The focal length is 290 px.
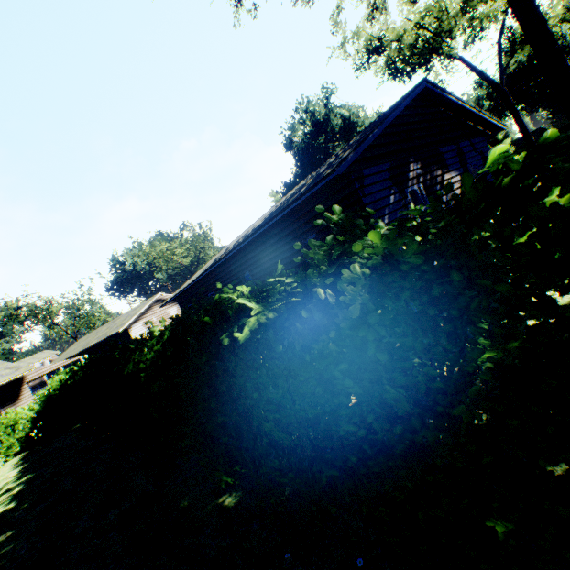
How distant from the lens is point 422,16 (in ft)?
73.6

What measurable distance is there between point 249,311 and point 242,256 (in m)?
10.5

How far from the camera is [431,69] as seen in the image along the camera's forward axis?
102ft

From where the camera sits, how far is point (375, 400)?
86.6 inches

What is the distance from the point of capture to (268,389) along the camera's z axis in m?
3.20

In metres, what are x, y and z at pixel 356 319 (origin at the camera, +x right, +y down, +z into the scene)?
(0.50, 0.24, 2.04)

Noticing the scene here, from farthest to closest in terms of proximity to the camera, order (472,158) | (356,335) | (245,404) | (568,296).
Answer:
(472,158)
(568,296)
(245,404)
(356,335)

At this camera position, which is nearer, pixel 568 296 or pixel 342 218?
pixel 342 218

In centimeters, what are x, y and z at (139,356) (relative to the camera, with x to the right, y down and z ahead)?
(-239, 117, 484)

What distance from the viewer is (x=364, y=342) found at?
206cm

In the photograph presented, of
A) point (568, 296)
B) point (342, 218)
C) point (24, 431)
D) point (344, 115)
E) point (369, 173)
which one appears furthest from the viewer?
point (344, 115)

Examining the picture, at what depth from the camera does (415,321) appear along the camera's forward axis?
65.7 inches

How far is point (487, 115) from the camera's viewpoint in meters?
12.5

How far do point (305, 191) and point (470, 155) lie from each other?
30.3 feet

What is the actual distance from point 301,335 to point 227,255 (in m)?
9.86

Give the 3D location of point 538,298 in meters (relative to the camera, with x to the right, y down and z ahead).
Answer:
(1.21, 0.06, 1.39)

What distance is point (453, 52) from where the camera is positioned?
2357 cm

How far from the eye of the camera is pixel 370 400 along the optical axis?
7.74 ft

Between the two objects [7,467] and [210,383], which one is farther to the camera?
[7,467]

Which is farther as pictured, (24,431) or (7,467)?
(24,431)

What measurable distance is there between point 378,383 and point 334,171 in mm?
5374

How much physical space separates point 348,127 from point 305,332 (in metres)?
72.8

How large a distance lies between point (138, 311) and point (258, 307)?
3441 cm
